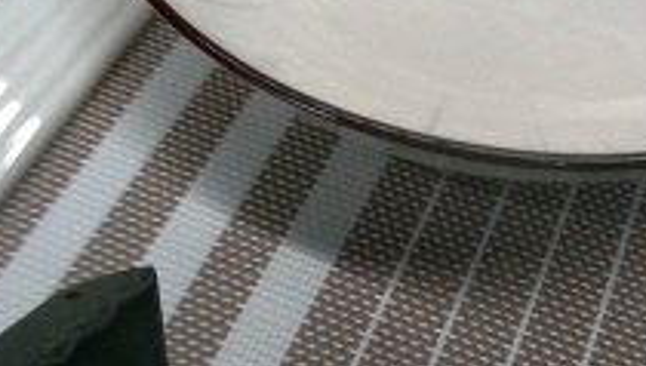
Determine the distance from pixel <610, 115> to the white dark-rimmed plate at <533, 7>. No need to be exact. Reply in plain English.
The distance from pixel <610, 115> to the white dark-rimmed plate at <533, 7> is 4 centimeters.
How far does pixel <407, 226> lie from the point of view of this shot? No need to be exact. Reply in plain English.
The range from the camera to pixel <407, 226> is 13 centimeters.
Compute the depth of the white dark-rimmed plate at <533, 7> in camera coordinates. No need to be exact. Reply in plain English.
As far as I can tell, the white dark-rimmed plate at <533, 7> is 15 centimeters from the camera.
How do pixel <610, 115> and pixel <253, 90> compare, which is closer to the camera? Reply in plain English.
Of pixel <610, 115> and pixel <253, 90>, the lower depth value goes to pixel <610, 115>.
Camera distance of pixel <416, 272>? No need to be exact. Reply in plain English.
The camera's distance to pixel <416, 272> comes out to 12 centimeters.
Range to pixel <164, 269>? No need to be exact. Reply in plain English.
Pixel <164, 269> sits 13 centimeters from the camera.
